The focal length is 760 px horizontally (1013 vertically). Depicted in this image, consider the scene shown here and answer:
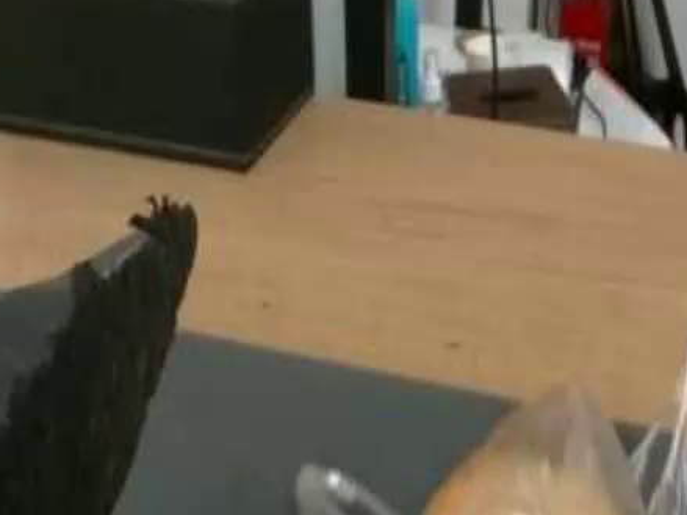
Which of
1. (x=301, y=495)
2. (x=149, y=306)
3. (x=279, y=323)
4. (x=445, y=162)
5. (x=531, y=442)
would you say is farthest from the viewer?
(x=445, y=162)

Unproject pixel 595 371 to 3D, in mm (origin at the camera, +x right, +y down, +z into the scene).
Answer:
(119, 40, 348)

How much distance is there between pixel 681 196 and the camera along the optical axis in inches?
18.42

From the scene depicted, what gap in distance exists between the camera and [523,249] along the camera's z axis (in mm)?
429

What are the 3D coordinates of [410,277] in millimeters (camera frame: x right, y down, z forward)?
(38, 8, 413)

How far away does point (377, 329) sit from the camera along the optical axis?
382mm

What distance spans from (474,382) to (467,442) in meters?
0.033

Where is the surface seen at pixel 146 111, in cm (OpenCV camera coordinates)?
(-12.5, -7.1, 51.2)

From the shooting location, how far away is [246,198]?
483mm

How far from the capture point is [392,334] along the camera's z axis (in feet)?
1.244

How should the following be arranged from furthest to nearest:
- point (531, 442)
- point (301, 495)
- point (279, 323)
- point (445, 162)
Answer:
1. point (445, 162)
2. point (279, 323)
3. point (301, 495)
4. point (531, 442)

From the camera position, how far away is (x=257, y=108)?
507mm

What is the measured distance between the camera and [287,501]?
30.5 cm

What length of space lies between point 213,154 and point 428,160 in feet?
0.459

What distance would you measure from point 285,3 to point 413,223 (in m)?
0.158

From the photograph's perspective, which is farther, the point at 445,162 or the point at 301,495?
the point at 445,162

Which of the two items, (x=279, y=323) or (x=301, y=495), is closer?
(x=301, y=495)

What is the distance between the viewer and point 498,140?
0.532m

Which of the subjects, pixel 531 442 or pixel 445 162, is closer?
pixel 531 442

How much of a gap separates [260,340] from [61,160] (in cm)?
22.0

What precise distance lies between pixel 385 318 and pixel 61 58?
0.880 ft

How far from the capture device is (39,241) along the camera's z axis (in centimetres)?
45.4

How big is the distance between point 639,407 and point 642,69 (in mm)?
2454
